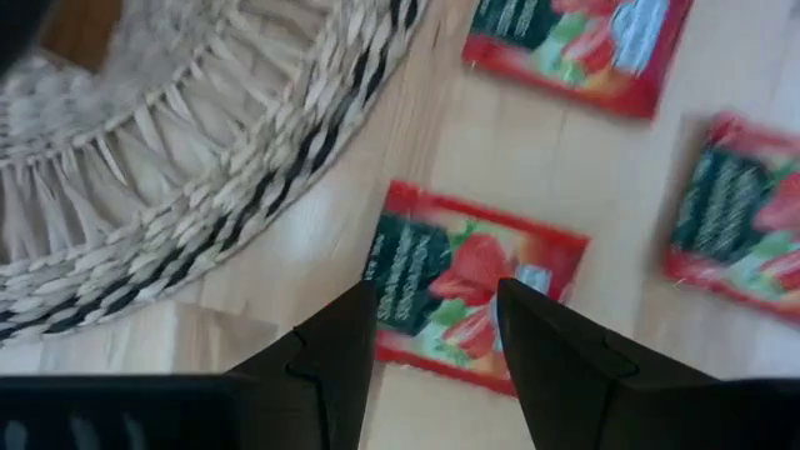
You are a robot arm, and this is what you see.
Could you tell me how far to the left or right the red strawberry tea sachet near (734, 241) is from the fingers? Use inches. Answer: right by 4.4 in
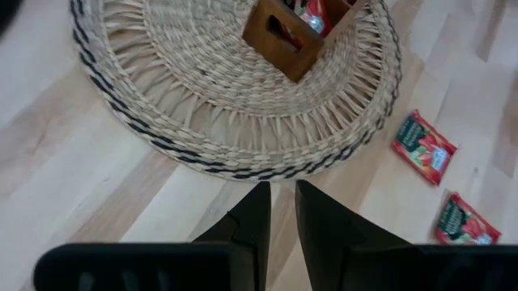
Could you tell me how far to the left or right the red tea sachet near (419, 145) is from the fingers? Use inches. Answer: right by 7.0 in
